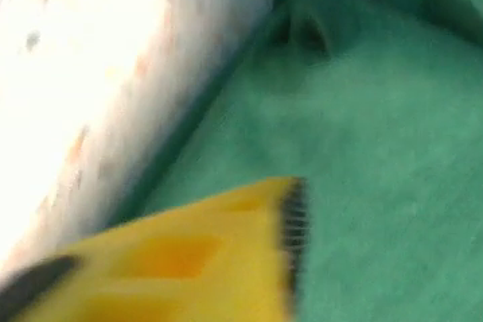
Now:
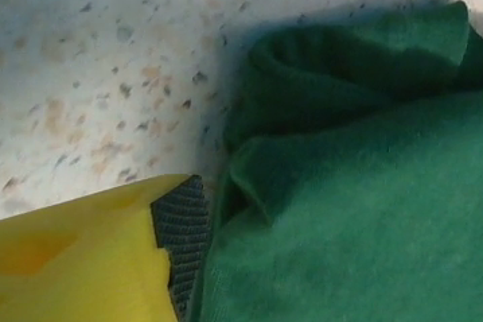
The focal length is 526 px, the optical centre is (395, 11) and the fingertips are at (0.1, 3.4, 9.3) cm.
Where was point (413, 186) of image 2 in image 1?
[426, 107]
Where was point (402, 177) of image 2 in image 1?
[425, 90]
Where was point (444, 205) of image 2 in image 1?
[429, 144]
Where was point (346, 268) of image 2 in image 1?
[331, 162]
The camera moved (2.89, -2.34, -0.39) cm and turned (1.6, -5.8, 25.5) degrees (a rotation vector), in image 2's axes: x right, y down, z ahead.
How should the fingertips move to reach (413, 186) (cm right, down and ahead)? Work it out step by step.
Same point in image 1: (426, 107)
Lens distortion: small
Corrected for the turn = (426, 107) rotated by (-1.6, 5.8, -25.5) degrees = (521, 88)
Disparity in x = 521 - 413 = 108 px
Pixels from centre = 521 - 395 = 126 px
Depth = (focal length · move right - pixels from centre · move ahead) / disparity = (526 · 2.89 - 126 · (-0.39)) / 108 = (1520.14 - (-49.14)) / 108 = 1569.28 / 108 = 14.5 cm
Right of the camera = (x - centre x) · depth / focal length = (413 - 395) · 14.5 / 526 = 0.5 cm
Down from the camera = (y - centre y) · depth / focal length = (186 - 11) · 14.5 / 526 = 4.8 cm
From the fingertips = (right, down, depth) - fingertips = (0.5, 4.8, 14.5) - (0.1, 3.4, 9.3) = (0.4, 1.4, 5.2) cm
Between the fingers? no
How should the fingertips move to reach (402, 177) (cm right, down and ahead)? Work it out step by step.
Same point in image 1: (425, 90)
Lens distortion: small
Corrected for the turn = (425, 90) rotated by (-1.6, 5.8, -25.5) degrees = (513, 73)
Disparity in x = 513 - 402 = 111 px
Pixels from centre = 513 - 395 = 118 px
Depth = (focal length · move right - pixels from centre · move ahead) / disparity = (526 · 2.89 - 118 · (-0.39)) / 111 = (1520.14 - (-46.02)) / 111 = 1566.16 / 111 = 14.1 cm
Right of the camera = (x - centre x) · depth / focal length = (402 - 395) · 14.1 / 526 = 0.2 cm
Down from the camera = (y - centre y) · depth / focal length = (177 - 11) · 14.1 / 526 = 4.4 cm
From the fingertips = (right, down, depth) - fingertips = (0.2, 4.4, 14.1) - (0.1, 3.4, 9.3) = (0.1, 1.0, 4.8) cm
Between the fingers? no
